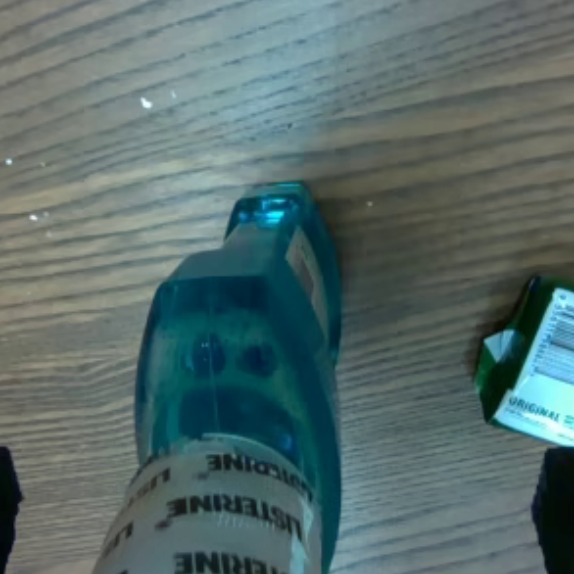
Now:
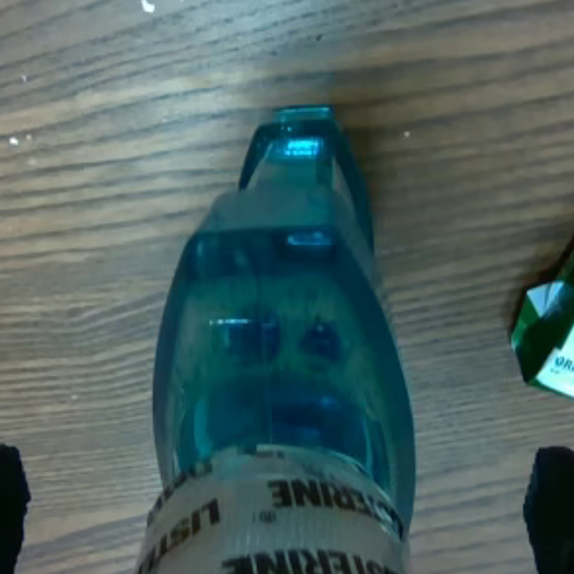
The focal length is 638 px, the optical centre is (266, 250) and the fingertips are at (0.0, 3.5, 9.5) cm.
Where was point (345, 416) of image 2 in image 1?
[273, 414]
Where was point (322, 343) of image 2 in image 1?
[254, 362]
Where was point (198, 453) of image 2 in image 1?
[161, 443]
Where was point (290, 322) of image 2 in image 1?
[230, 346]
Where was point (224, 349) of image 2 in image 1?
[183, 367]
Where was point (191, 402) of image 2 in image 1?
[159, 408]
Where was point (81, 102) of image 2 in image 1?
[90, 183]
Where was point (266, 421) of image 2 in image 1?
[214, 418]
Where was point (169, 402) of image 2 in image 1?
[145, 411]
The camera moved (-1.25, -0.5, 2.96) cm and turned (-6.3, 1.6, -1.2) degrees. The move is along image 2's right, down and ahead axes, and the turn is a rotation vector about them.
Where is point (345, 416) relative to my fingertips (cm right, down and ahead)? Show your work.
Match in image 1: (273, 414)
Lens distortion: small
Corrected for the turn = (273, 414) rotated by (6.3, -1.6, 1.2) degrees = (253, 341)
Parallax in x = 253 - 345 = -92 px
Pixels from centre = 253 - 266 = -13 px
Depth = (focal length * move right - pixels from centre * move ahead) / parallax = (638 * (-1.25) - (-13) * 2.96) / (-92) = (-797.5 - (-38.48)) / (-92) = -759.02 / (-92) = 8.3 cm
Right of the camera = (x - centre x) * depth / focal length = (345 - 266) * 8.3 / 638 = 1.0 cm
Down from the camera = (y - centre y) * depth / focal length = (416 - 250) * 8.3 / 638 = 2.2 cm
From the fingertips = (right, down, depth) - fingertips = (1.0, 2.2, 8.3) - (0.0, 3.5, 9.5) = (1.0, -1.3, -1.2) cm
Between the fingers? maybe
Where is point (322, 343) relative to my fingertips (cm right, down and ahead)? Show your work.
Match in image 1: (254, 362)
Lens distortion: small
Corrected for the turn = (254, 362) rotated by (6.3, -1.6, 1.2) degrees = (235, 290)
Parallax in x = 235 - 322 = -87 px
Pixels from centre = 235 - 266 = -31 px
Depth = (focal length * move right - pixels from centre * move ahead) / parallax = (638 * (-1.25) - (-31) * 2.96) / (-87) = (-797.5 - (-91.76)) / (-87) = -705.74 / (-87) = 8.1 cm
Right of the camera = (x - centre x) * depth / focal length = (322 - 266) * 8.1 / 638 = 0.7 cm
Down from the camera = (y - centre y) * depth / focal length = (343 - 250) * 8.1 / 638 = 1.2 cm
From the fingertips = (right, down, depth) - fingertips = (0.7, 1.2, 8.1) - (0.0, 3.5, 9.5) = (0.7, -2.3, -1.4) cm
Between the fingers? no
